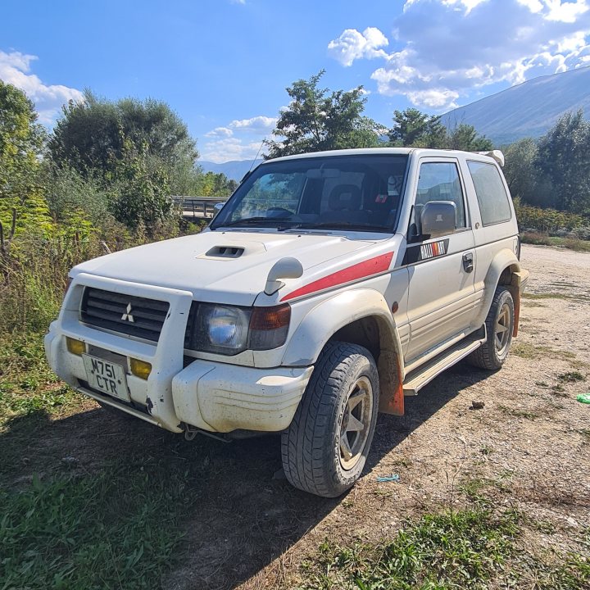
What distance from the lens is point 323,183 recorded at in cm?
354

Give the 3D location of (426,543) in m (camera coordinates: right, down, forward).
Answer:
(0.65, 1.24, 2.22)

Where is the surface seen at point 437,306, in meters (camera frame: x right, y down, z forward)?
(1.09, 0.09, 3.41)

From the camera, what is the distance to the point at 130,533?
2.20 m

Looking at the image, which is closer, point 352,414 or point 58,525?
point 58,525

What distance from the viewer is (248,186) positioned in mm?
3980

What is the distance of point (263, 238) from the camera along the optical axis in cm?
305

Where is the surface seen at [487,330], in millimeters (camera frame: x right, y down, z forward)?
(1865, 345, 4316)

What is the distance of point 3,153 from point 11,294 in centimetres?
557

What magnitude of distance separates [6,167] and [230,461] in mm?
7739

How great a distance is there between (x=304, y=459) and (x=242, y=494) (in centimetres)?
58

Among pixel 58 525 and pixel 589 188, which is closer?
pixel 58 525

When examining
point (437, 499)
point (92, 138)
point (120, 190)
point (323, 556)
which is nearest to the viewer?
point (323, 556)

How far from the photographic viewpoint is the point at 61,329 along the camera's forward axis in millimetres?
2660

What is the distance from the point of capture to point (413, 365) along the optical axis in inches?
126

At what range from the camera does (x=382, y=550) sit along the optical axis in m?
2.19

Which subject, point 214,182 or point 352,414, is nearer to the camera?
point 352,414

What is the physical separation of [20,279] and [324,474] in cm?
431

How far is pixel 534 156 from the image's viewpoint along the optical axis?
37188 mm

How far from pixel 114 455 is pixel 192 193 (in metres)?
25.7

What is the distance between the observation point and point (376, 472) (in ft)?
9.43

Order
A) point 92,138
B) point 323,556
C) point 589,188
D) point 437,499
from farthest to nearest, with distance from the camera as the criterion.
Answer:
point 589,188, point 92,138, point 437,499, point 323,556

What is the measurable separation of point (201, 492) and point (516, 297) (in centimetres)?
387
